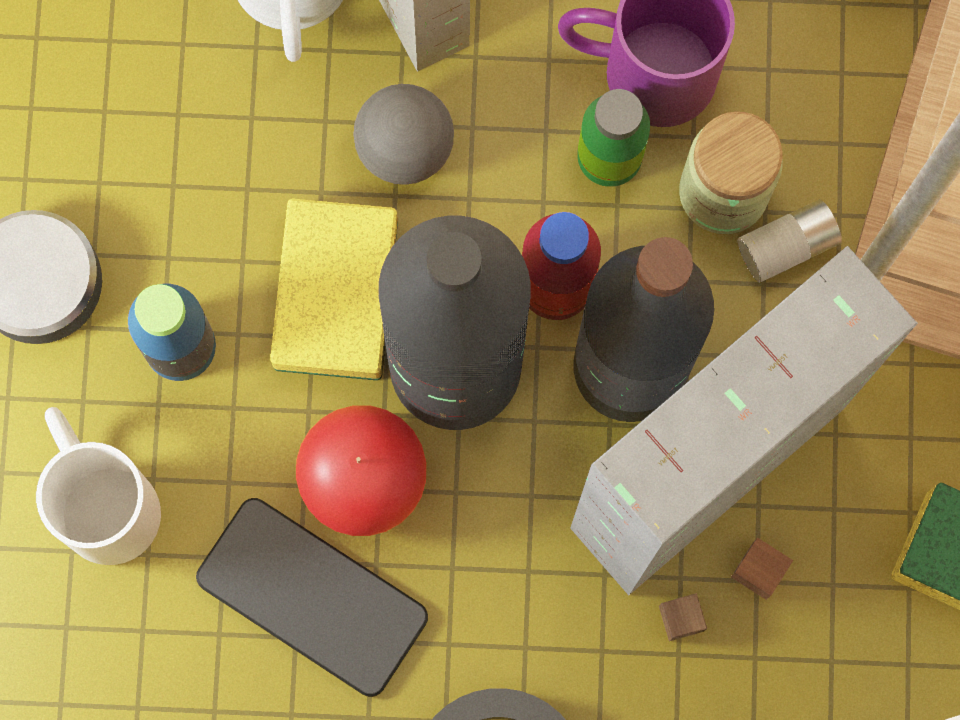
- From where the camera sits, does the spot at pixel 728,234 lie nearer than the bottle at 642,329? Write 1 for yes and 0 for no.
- 0
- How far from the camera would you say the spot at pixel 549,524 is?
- 1.68 m
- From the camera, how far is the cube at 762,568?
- 1.65 m
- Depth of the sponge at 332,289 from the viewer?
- 1.68 m
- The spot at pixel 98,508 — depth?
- 1.67 m
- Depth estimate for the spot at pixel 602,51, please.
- 1.71 m
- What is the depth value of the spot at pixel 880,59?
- 1.74 m
